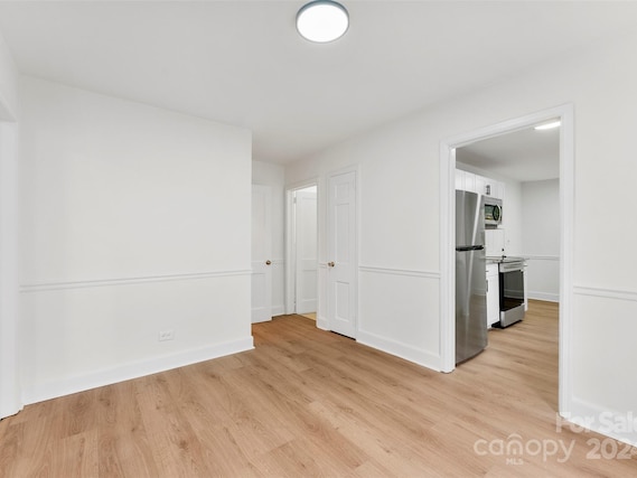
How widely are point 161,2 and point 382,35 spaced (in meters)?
1.27

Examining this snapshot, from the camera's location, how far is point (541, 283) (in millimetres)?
6447

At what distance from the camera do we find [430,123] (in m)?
3.02

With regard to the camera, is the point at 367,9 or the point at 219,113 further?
the point at 219,113

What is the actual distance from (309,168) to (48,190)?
303 centimetres

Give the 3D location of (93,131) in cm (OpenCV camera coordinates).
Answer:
(-193, -92, 264)

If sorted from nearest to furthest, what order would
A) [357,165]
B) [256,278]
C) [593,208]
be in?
[593,208] < [357,165] < [256,278]

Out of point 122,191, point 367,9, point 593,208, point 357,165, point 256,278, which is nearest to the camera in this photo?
point 367,9

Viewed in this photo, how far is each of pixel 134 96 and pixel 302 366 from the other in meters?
2.93

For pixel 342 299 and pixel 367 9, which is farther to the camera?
pixel 342 299

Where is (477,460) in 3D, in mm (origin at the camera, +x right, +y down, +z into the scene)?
(895, 1252, 1773)

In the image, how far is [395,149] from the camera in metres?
3.36

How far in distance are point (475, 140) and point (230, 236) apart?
8.43ft

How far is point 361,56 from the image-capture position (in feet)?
7.07

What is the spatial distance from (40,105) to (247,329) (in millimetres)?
2746

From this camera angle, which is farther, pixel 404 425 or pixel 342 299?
pixel 342 299

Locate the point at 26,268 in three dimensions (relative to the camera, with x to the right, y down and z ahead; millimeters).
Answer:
(-2246, 224, 2352)

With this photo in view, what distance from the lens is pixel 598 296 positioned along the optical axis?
2055 mm

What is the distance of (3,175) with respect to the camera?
2.15 meters

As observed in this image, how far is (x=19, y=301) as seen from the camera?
2.29 metres

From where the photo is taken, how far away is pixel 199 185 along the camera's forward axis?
10.5 feet

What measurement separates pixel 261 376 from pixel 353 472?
4.46ft

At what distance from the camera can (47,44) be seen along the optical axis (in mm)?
1999
